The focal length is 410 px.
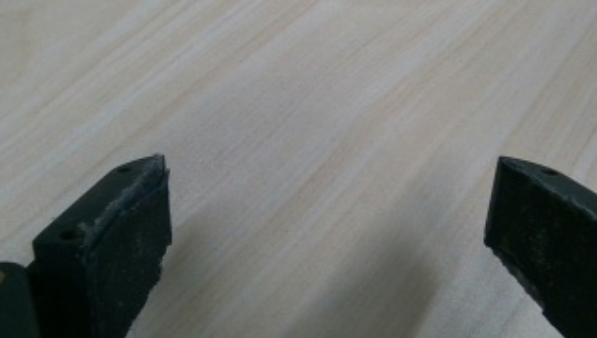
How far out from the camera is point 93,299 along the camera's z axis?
62 millimetres

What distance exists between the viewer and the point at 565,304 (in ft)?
0.25

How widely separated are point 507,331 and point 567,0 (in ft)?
0.46

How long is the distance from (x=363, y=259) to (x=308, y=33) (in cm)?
8.3

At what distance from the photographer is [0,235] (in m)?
0.11

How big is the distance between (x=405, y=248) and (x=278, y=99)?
0.203ft

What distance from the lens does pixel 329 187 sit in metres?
0.13

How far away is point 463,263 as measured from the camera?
122mm

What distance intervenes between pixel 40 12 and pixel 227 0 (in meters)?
0.07

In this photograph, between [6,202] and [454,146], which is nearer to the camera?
[6,202]

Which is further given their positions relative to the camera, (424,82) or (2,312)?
(424,82)

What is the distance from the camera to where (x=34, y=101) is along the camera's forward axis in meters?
0.13

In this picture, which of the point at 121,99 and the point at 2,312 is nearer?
the point at 2,312

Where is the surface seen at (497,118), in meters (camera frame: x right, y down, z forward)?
(0.070, -0.018, 0.143)

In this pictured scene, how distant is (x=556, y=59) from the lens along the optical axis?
15.7cm

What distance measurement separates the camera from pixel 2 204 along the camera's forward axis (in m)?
0.11

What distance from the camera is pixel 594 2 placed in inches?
6.77

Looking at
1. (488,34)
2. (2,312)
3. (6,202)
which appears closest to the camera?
(2,312)

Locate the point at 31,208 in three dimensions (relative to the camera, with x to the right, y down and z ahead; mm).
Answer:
(-75, 11, 113)

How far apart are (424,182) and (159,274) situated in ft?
0.28

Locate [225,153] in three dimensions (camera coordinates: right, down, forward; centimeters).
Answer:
(-2.3, -0.5, 12.6)

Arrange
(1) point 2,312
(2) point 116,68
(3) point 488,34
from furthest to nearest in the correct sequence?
(3) point 488,34, (2) point 116,68, (1) point 2,312

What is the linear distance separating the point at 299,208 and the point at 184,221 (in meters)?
0.03
